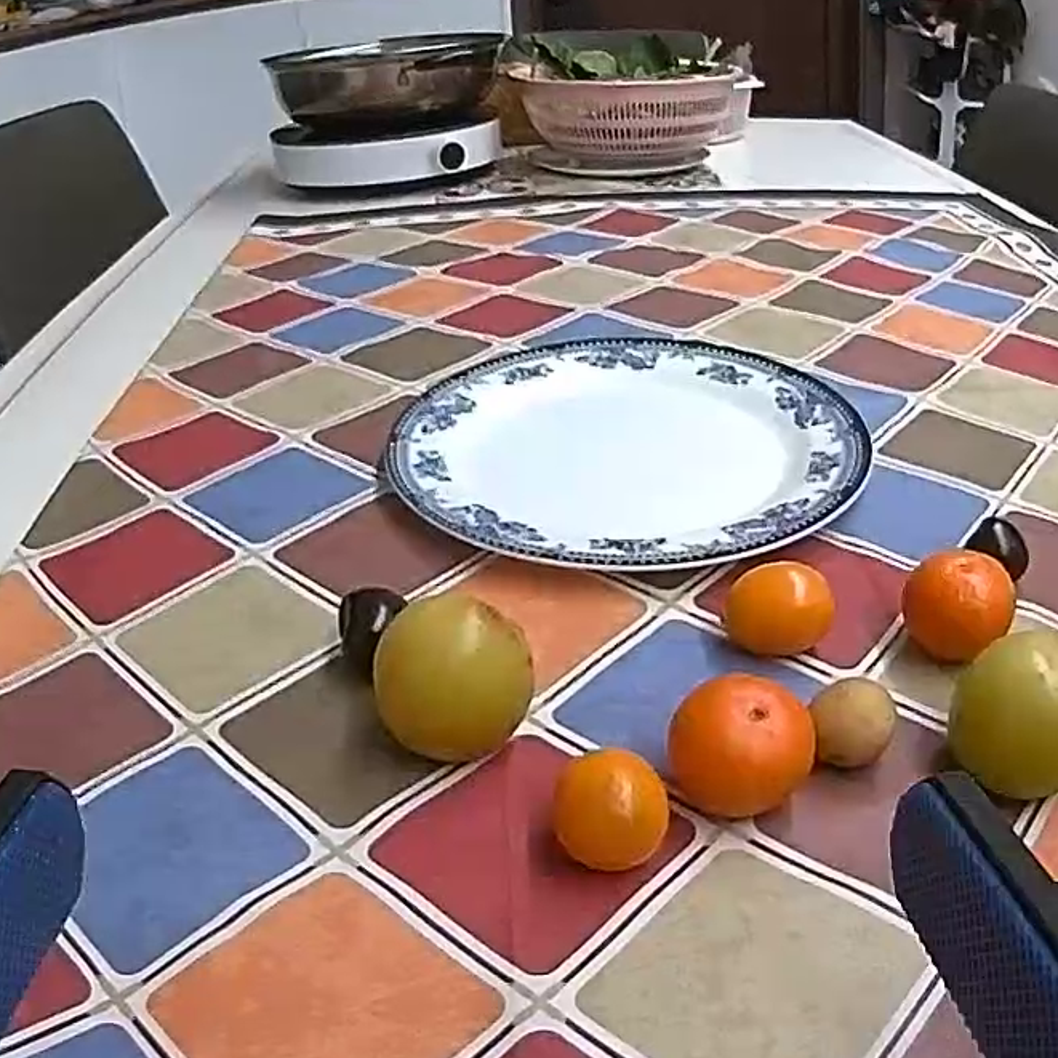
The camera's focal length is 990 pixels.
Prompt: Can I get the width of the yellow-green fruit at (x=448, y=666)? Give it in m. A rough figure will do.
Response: 0.05

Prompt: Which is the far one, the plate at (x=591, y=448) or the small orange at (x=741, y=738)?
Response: plate

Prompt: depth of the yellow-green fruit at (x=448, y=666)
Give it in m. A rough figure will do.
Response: 0.27

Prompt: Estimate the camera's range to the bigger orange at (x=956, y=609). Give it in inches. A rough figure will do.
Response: 12

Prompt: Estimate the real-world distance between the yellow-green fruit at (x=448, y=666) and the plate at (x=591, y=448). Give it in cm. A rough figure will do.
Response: 20

